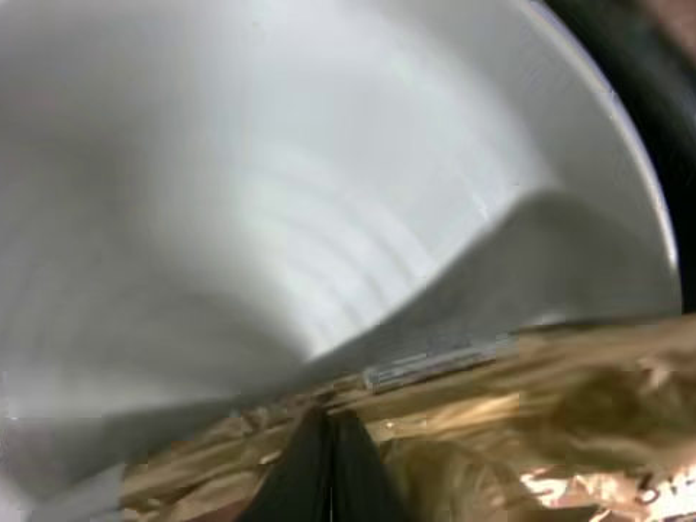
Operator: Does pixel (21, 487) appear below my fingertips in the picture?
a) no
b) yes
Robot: b
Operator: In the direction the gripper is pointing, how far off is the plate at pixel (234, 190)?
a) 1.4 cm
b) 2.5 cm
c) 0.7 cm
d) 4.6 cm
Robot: b
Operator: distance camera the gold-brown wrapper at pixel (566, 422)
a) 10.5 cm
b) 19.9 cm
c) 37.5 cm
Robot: a
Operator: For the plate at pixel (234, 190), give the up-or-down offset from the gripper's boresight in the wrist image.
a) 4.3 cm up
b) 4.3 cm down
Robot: a
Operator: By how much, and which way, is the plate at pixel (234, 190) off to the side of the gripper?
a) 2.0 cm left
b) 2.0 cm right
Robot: a
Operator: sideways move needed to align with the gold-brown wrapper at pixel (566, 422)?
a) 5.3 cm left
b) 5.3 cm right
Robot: b
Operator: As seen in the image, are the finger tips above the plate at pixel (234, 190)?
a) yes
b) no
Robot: b
